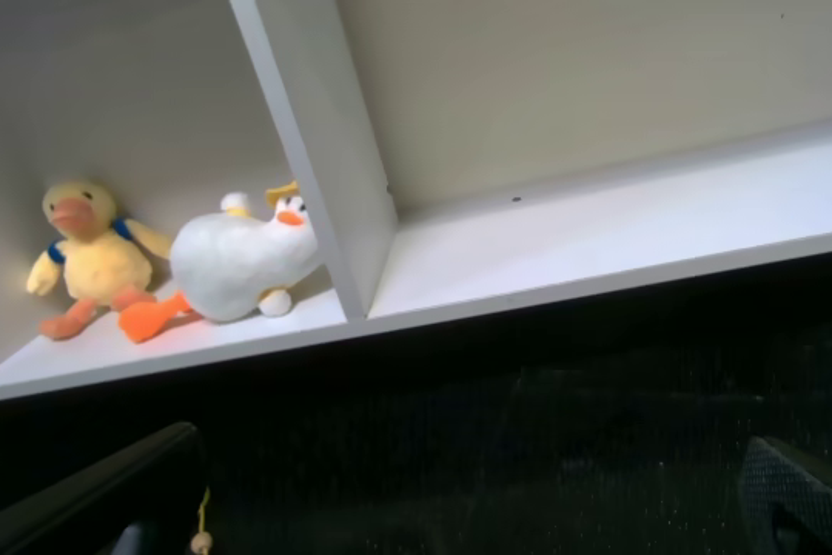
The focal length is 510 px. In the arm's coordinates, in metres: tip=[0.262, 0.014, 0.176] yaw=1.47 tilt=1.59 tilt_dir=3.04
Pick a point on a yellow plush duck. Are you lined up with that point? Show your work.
Yellow plush duck: at (104, 262)
Going straight down, the gripper lands: below the image
Offset right in the image ≈ -0.311 m
Offset up in the image ≈ 0.301 m
Image right, in the arm's axes = (cos(yaw), sin(yaw)) = (cos(1.47), sin(1.47)) = (0.101, 0.995)
Image up, in the arm's axes = (-sin(yaw), cos(yaw)) = (-0.995, 0.101)
Move = offset right × image right + offset up × image up = -0.311 × (0.101, 0.995) + 0.301 × (-0.995, 0.101) = (-0.331, -0.279) m
Goal = tip + move = (0.262, 0.014) + (-0.331, -0.279) = (-0.069, -0.265) m
Distance to move = √((-0.331)² + (-0.279)²) = 0.433 m
Lined up (within 0.02 m)? 0.433 ≥ 0.02, so no
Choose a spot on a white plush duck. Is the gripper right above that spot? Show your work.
White plush duck: at (244, 256)
Going straight down, the gripper lands: below the image
Offset right in the image ≈ -0.150 m
Offset up in the image ≈ 0.227 m
Image right, in the arm's axes = (cos(yaw), sin(yaw)) = (cos(1.47), sin(1.47)) = (0.101, 0.995)
Image up, in the arm's axes = (-sin(yaw), cos(yaw)) = (-0.995, 0.101)
Move = offset right × image right + offset up × image up = -0.150 × (0.101, 0.995) + 0.227 × (-0.995, 0.101) = (-0.241, -0.126) m
Goal = tip + move = (0.262, 0.014) + (-0.241, -0.126) = (0.021, -0.112) m
Distance to move = √((-0.241)² + (-0.126)²) = 0.272 m
Lined up (within 0.02 m)? 0.272 ≥ 0.02, so no
